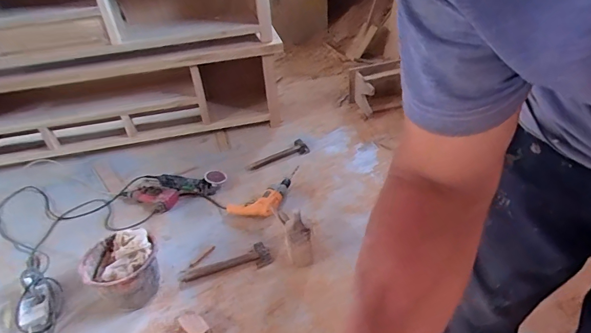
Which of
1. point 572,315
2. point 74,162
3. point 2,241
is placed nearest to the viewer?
point 572,315

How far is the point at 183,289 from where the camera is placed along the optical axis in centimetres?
125.7

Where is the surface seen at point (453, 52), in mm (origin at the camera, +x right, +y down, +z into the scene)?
(98, -71, 236)

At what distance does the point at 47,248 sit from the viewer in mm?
1421

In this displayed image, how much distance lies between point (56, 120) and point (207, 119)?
0.723 meters

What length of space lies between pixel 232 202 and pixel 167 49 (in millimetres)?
745

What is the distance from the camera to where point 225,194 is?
1.644 m

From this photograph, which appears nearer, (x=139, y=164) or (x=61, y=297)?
(x=61, y=297)

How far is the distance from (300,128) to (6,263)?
1.438m

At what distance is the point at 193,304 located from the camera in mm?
1224

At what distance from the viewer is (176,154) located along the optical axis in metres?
1.925

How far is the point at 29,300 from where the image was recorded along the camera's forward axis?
1207mm

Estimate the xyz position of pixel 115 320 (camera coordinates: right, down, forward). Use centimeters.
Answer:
(-55.4, 47.5, 116.6)

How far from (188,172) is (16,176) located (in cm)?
78.6

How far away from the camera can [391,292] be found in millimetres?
279

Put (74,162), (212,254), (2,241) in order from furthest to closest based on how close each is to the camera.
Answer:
(74,162) > (2,241) > (212,254)

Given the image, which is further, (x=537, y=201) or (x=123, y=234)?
(x=123, y=234)

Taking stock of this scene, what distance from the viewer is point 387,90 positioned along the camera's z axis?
2349 millimetres

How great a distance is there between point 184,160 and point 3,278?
2.852 feet

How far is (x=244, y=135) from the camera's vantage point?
6.704 ft

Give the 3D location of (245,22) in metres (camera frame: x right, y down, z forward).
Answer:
(-0.230, -0.656, 1.729)

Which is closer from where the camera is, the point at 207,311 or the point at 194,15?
the point at 207,311

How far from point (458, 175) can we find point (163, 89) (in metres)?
1.768
